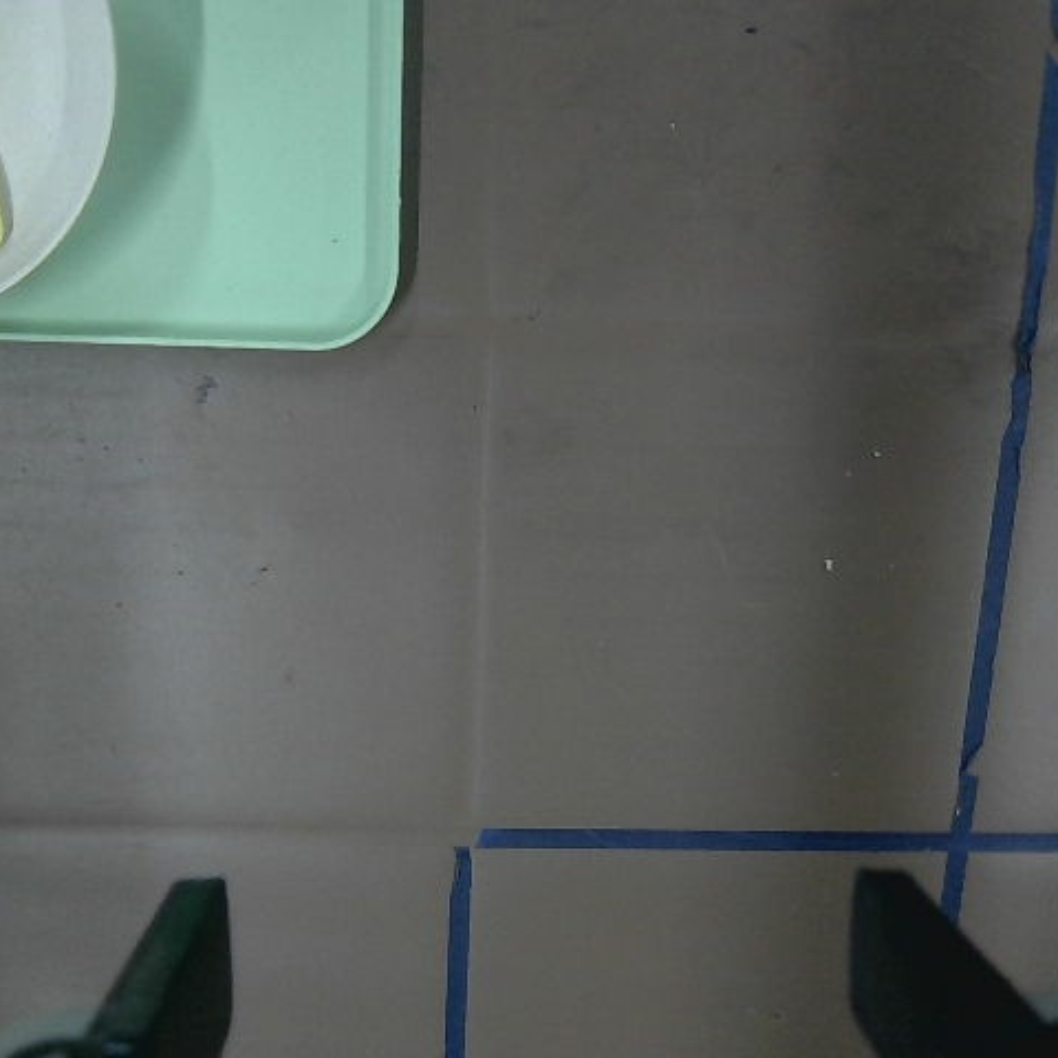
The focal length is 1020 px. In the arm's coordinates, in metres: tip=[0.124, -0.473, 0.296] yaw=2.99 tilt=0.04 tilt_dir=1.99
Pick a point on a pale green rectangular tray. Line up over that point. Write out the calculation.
Pale green rectangular tray: at (241, 221)
Where the gripper would land: (477, 573)
Error right in the image ≈ -0.095 m
Error up in the image ≈ 0.150 m
Image right, in the arm's axes = (cos(yaw), sin(yaw)) = (cos(2.99), sin(2.99)) = (-0.989, 0.151)
Image up, in the arm's axes = (-sin(yaw), cos(yaw)) = (-0.151, -0.989)
Move = error right * image right + error up * image up = -0.095 * (-0.989, 0.151) + 0.150 * (-0.151, -0.989) = (0.071, -0.163) m
New position = tip + move = (0.124, -0.473) + (0.071, -0.163) = (0.195, -0.636) m
Length of the move = sqrt(0.071^2 + (-0.163)^2) = 0.178 m
Lined up before moving (within 0.02 m)? 0.178 >= 0.02, so no
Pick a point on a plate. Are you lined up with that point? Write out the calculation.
Plate: at (36, 60)
Where the gripper would land: (477, 573)
Error right in the image ≈ -0.172 m
Error up in the image ≈ 0.213 m
Image right, in the arm's axes = (cos(yaw), sin(yaw)) = (cos(2.99), sin(2.99)) = (-0.989, 0.151)
Image up, in the arm's axes = (-sin(yaw), cos(yaw)) = (-0.151, -0.989)
Move = error right * image right + error up * image up = -0.172 * (-0.989, 0.151) + 0.213 * (-0.151, -0.989) = (0.138, -0.237) m
New position = tip + move = (0.124, -0.473) + (0.138, -0.237) = (0.262, -0.710) m
Length of the move = sqrt(0.138^2 + (-0.237)^2) = 0.274 m
Lined up (within 0.02 m)? 0.274 >= 0.02, so no
